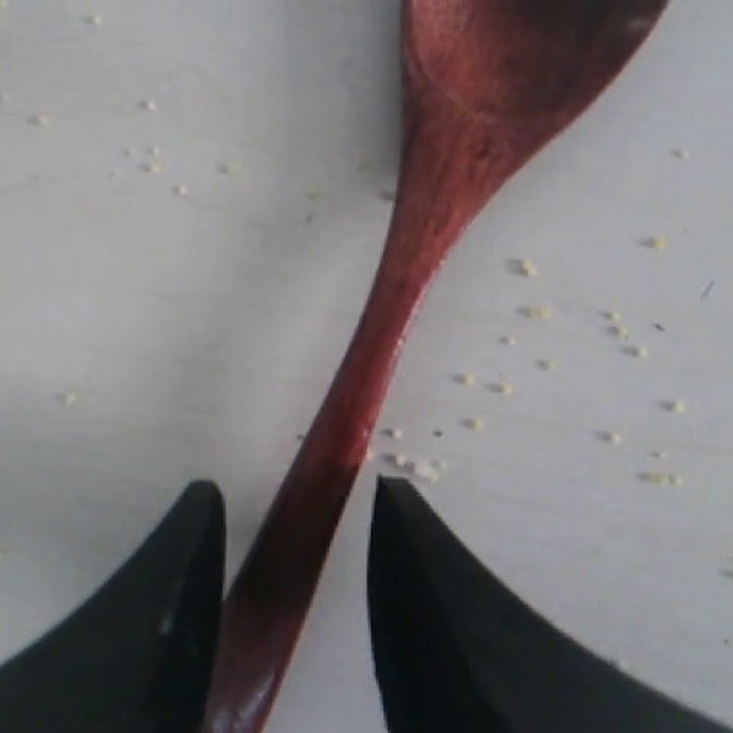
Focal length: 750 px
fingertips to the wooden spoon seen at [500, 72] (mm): 83
